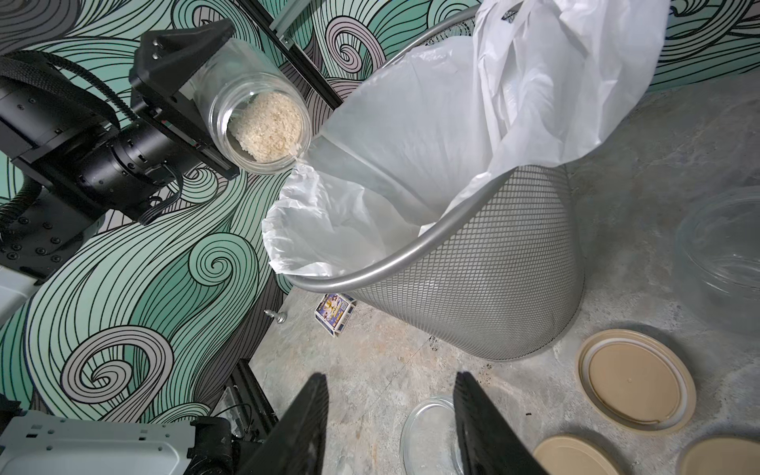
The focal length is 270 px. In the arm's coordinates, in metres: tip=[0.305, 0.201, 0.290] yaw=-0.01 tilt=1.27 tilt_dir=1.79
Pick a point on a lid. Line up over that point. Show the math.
Lid: pixel (637, 383)
Spot straight below the gripper: (551, 457)
Error right in the picture ≈ 0.095 m
Error up in the picture ≈ 0.048 m
Picture right, in the arm's axes = (cos(yaw), sin(yaw)) = (cos(-0.01), sin(-0.01)) = (1.000, -0.010)
Picture up, in the arm's axes = (-sin(yaw), cos(yaw)) = (0.010, 1.000)
Move = error right × picture right + error up × picture up = 0.095 × (1.000, -0.010) + 0.048 × (0.010, 1.000) = (0.095, 0.047) m
New position = tip + move = (0.305, 0.201) + (0.095, 0.047) = (0.400, 0.248) m
Length of the move = √(0.095² + 0.047²) = 0.106 m
Lined up to begin with (within 0.02 m)? 0.106 ≥ 0.02, so no
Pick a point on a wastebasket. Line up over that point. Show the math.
Wastebasket: pixel (484, 282)
Spot straight below the gripper: (551, 457)
Error right in the picture ≈ 0.024 m (measured parallel to the ground, though from here the point appears left of the landing spot)
Error up in the picture ≈ 0.073 m
Picture right, in the arm's axes = (cos(yaw), sin(yaw)) = (cos(-0.01), sin(-0.01)) = (1.000, -0.010)
Picture up, in the arm's axes = (-sin(yaw), cos(yaw)) = (0.010, 1.000)
Move = error right × picture right + error up × picture up = 0.024 × (1.000, -0.010) + 0.073 × (0.010, 1.000) = (0.025, 0.073) m
New position = tip + move = (0.305, 0.201) + (0.025, 0.073) = (0.330, 0.274) m
Length of the move = √(0.025² + 0.073²) = 0.077 m
Lined up to begin with (within 0.02 m)? 0.077 ≥ 0.02, so no
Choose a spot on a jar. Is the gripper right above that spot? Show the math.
Jar: pixel (238, 75)
Spot straight below the gripper: (551, 457)
Error right in the picture ≈ -0.089 m
Error up in the picture ≈ 0.211 m
Picture right, in the arm's axes = (cos(yaw), sin(yaw)) = (cos(-0.01), sin(-0.01)) = (1.000, -0.010)
Picture up, in the arm's axes = (-sin(yaw), cos(yaw)) = (0.010, 1.000)
Move = error right × picture right + error up × picture up = -0.089 × (1.000, -0.010) + 0.211 × (0.010, 1.000) = (-0.087, 0.212) m
New position = tip + move = (0.305, 0.201) + (-0.087, 0.212) = (0.218, 0.413) m
Length of the move = √((-0.087)² + 0.212²) = 0.229 m
Lined up (within 0.02 m)? 0.229 ≥ 0.02, so no
